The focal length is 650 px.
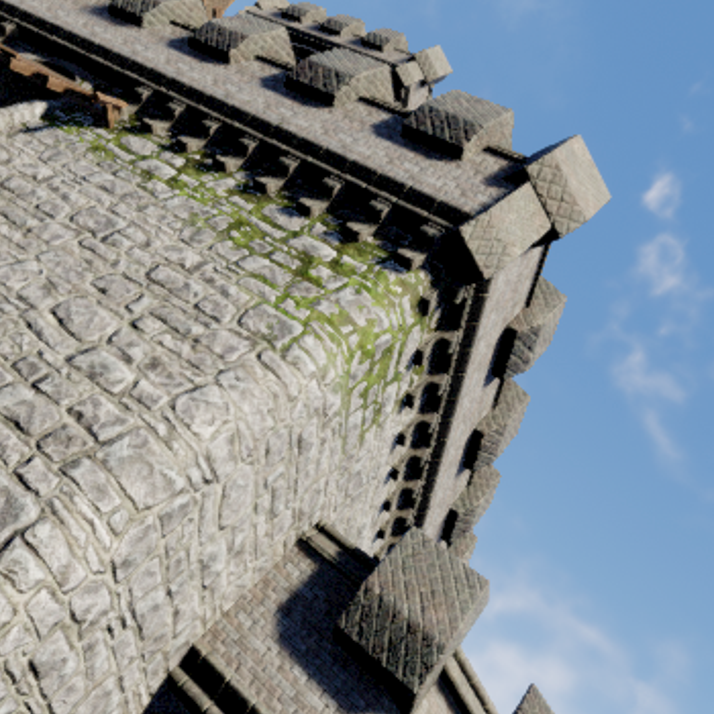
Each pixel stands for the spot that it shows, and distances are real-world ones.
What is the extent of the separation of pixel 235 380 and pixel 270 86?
7985mm

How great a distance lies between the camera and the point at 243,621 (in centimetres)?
944

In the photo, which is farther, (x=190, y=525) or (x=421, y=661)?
(x=421, y=661)

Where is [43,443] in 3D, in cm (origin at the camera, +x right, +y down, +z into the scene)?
(-317, 84, 679)

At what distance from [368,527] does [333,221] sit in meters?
6.16

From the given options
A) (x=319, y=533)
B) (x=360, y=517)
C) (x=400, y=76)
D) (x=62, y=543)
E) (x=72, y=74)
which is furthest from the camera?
(x=400, y=76)

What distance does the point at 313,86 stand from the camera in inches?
496

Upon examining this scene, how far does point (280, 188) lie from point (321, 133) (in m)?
1.53

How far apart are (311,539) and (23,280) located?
18.2ft

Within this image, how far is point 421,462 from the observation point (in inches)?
503

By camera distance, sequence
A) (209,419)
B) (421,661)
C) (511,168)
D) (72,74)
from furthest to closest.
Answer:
(72,74)
(511,168)
(421,661)
(209,419)

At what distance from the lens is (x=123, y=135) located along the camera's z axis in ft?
38.9

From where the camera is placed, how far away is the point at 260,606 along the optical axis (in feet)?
31.5

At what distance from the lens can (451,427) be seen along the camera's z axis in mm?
12816

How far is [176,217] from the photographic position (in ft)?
32.9

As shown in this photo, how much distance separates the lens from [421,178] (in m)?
10.7

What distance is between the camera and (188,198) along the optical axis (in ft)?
34.3

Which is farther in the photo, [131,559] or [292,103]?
[292,103]

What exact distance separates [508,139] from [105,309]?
27.5ft

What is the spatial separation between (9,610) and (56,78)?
11.1m

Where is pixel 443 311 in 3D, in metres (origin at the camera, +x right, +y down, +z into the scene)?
(1.41, -0.80, 10.55)

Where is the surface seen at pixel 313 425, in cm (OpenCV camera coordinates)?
(-57, 85, 871)

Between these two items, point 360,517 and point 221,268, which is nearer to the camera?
point 221,268
